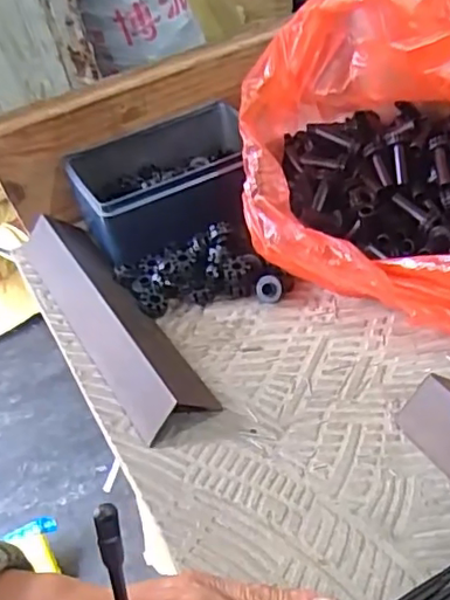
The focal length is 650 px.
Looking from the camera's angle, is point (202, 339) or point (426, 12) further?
point (202, 339)

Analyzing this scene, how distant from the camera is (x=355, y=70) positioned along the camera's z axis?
46.2 centimetres

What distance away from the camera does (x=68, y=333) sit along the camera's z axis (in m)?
0.469

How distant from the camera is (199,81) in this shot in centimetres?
56.3

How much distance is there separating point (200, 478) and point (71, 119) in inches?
12.35

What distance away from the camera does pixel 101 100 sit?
1.762 feet

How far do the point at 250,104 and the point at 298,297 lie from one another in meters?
0.136

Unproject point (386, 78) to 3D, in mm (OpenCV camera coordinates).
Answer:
(105, -141, 431)

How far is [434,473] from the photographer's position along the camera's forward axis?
33.6cm

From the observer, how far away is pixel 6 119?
0.516m

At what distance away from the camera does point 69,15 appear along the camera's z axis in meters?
2.189

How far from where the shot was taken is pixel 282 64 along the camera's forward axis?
471 mm

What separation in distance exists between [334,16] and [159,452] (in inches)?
11.97

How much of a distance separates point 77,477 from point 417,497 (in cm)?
118.7

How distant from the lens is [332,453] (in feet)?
1.172

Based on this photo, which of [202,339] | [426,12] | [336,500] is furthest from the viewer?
[202,339]

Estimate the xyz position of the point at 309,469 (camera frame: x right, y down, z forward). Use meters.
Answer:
(0.047, 0.095, 0.352)

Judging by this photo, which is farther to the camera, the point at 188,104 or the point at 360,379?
the point at 188,104

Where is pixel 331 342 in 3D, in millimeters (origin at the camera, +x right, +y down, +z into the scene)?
(70, 29, 423)

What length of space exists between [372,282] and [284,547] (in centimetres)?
17.9

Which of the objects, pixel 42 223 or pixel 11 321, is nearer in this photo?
pixel 42 223

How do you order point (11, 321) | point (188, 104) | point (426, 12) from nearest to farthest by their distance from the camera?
point (426, 12)
point (188, 104)
point (11, 321)

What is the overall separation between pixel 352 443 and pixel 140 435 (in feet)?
0.407
